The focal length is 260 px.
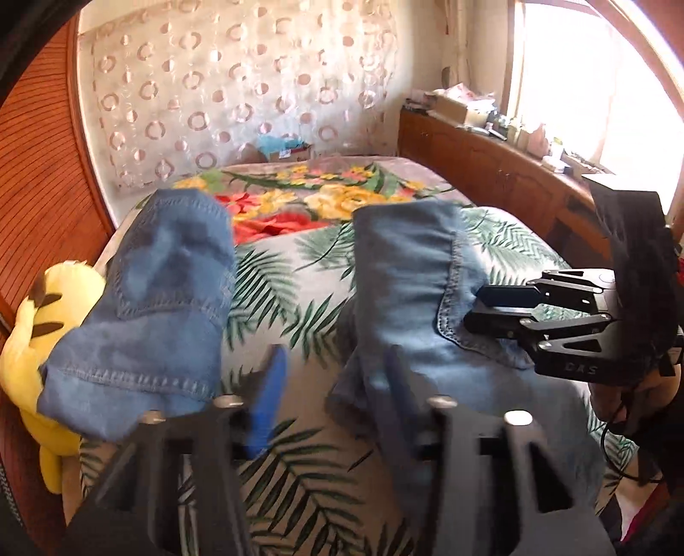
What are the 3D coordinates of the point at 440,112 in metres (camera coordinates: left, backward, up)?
(-0.693, -1.374, 1.163)

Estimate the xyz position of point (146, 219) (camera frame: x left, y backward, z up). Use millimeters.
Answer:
(199, -221, 72)

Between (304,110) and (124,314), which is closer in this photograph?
(124,314)

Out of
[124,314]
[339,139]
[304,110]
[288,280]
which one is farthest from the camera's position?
[339,139]

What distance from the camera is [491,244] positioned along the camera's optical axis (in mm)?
324

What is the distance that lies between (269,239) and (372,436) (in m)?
0.246

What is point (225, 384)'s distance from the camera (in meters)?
0.180

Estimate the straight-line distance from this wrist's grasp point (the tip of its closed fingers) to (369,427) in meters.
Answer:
0.069

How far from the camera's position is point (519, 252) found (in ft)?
1.039

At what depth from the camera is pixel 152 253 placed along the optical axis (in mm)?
206

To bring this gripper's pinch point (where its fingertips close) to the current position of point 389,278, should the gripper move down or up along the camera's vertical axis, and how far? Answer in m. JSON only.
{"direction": "up", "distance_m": 0.040}

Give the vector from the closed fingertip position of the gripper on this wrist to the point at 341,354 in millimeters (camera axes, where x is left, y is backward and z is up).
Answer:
(-5, -72, -17)

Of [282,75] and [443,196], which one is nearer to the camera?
[443,196]

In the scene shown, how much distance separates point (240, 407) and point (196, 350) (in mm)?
100

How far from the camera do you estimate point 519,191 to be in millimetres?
1049

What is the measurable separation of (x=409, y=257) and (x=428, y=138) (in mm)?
1804

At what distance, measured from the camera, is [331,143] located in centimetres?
167.8

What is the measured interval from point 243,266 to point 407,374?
0.758ft

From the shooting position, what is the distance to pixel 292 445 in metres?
0.151

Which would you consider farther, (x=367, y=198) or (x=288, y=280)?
(x=367, y=198)

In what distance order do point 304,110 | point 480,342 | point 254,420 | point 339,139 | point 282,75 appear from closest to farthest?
point 254,420, point 480,342, point 282,75, point 304,110, point 339,139

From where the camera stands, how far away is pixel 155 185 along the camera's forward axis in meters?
1.407

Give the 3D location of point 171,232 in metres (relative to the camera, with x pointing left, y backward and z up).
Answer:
(0.161, -0.221, 0.054)

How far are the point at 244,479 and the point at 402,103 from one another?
2.200m

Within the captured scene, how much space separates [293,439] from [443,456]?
0.425 ft

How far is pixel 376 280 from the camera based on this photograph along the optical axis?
14.1 centimetres

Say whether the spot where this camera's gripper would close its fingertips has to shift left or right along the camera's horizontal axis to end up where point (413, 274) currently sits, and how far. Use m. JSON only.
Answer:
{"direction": "right", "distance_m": 0.045}
